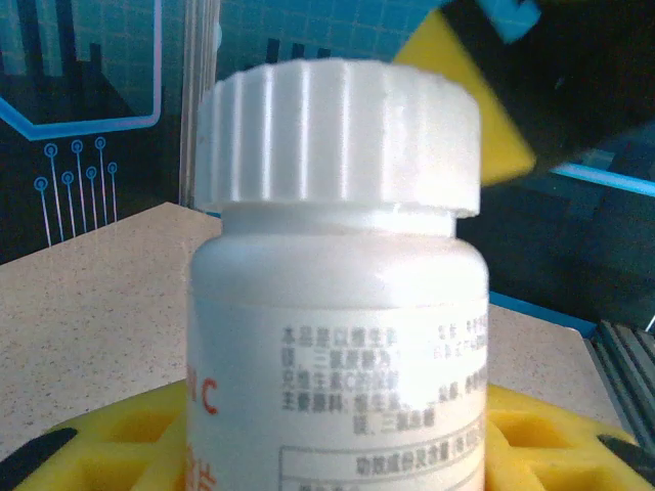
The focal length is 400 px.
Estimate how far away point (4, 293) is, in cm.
42.1
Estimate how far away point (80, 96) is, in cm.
50.0
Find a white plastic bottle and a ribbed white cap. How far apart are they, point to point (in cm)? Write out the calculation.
White plastic bottle: pixel (338, 378), depth ≈ 4.8 cm
Ribbed white cap: pixel (333, 130), depth ≈ 5.2 cm
Difference in the image plane ≈ 3.1 cm
Depth difference = 5.2 − 4.8 = 0.4 cm
Total distance = √(difference in the image plane² + depth difference²) = √(3.1² + 0.4²) = 3.1 cm
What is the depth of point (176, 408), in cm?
7.4
